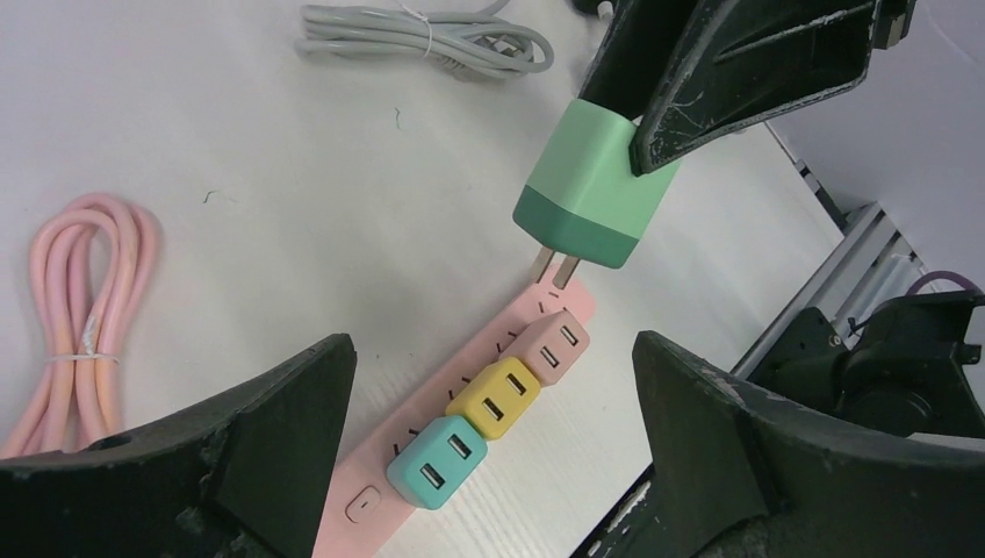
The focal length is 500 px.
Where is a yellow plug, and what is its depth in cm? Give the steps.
Pixel: (501, 392)
Edge pixels: (471, 424), (526, 368)
Size in pixels = sqrt((526 - 471)^2 + (424 - 368)^2) = 78 px
Actual size ≈ 4.0 cm
Depth = focal length * actual size / size in pixels = 500 * 4.0 / 78 = 25.6 cm
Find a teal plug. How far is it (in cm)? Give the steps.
Pixel: (443, 456)
Edge pixels: (403, 496), (472, 427)
Size in pixels = sqrt((472 - 403)^2 + (496 - 427)^2) = 98 px
Actual size ≈ 4.3 cm
Depth = focal length * actual size / size in pixels = 500 * 4.3 / 98 = 21.9 cm
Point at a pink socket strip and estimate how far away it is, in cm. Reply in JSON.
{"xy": [367, 510], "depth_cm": 25.1}
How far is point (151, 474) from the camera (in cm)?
6.2
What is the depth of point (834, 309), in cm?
48.7
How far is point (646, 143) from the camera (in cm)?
14.7
